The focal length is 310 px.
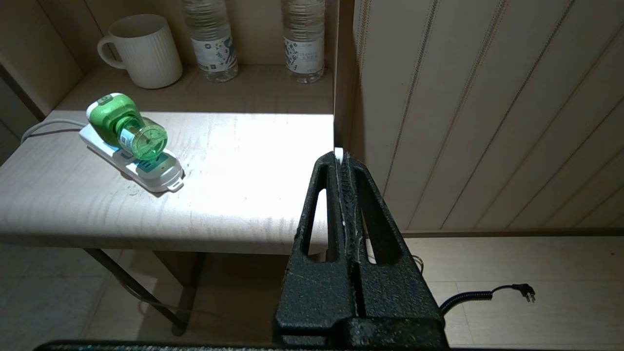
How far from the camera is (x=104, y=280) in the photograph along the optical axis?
1043mm

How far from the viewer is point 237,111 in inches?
20.23

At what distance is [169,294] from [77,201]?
28.82 inches

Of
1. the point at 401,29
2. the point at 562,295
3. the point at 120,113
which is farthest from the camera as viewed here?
the point at 562,295

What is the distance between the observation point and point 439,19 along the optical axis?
50.1 centimetres

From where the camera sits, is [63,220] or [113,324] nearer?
[63,220]

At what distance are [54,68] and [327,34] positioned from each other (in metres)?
0.46

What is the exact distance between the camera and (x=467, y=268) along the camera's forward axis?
3.504ft

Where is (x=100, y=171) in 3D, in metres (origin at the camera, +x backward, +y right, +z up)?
(-0.434, -0.300, 0.007)

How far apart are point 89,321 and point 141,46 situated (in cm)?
91.0

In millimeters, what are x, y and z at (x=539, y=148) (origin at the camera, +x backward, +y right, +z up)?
(-728, 530, 65)

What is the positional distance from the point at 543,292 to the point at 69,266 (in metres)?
1.61

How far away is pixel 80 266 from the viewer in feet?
3.53

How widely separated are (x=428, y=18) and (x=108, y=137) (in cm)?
48.9

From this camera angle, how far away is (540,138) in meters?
0.70

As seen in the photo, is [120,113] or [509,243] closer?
[120,113]

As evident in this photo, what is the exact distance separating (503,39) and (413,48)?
0.512 feet

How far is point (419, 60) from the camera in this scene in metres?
0.56

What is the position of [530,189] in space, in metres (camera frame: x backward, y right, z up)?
(-0.854, 0.595, -0.037)

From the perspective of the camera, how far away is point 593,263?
3.493 ft

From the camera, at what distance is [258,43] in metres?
0.56

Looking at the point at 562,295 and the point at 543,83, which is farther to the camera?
the point at 562,295

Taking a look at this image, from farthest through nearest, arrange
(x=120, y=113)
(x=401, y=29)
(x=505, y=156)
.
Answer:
(x=505, y=156) → (x=401, y=29) → (x=120, y=113)
